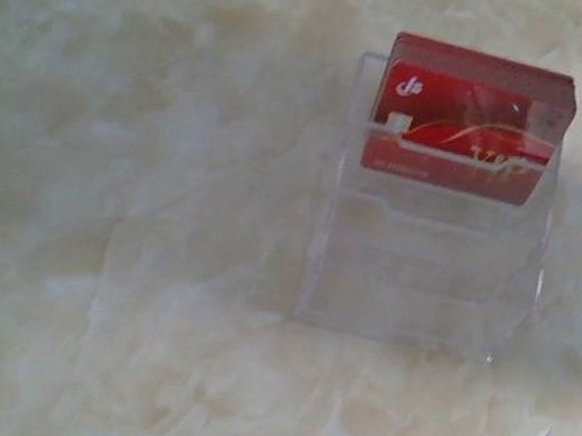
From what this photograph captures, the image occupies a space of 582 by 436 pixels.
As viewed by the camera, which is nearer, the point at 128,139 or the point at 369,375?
the point at 369,375

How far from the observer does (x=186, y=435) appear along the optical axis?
0.262 meters

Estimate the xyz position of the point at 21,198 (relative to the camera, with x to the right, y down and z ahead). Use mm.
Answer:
(-134, -9, 293)

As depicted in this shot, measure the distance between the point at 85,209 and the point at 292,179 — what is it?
0.108m

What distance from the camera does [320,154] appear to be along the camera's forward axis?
32.6 cm

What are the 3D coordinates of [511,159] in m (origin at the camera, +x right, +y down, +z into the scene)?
(0.103, -0.027, 0.276)

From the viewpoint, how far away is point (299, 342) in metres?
0.285

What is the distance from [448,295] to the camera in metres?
0.305

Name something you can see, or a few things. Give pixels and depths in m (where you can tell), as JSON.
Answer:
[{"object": "credit cards", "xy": [471, 124], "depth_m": 0.270}, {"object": "clear plastic stand", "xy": [426, 250]}]

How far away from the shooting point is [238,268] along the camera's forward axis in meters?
0.295

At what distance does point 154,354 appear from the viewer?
0.898 ft

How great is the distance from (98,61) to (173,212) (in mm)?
97

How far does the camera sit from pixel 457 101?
265 mm

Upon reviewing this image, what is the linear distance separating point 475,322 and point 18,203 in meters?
0.240

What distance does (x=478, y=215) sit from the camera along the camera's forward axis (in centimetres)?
32.6

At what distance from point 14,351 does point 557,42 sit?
14.33 inches

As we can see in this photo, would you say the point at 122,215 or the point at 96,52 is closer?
the point at 122,215

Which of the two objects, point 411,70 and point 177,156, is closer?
point 411,70
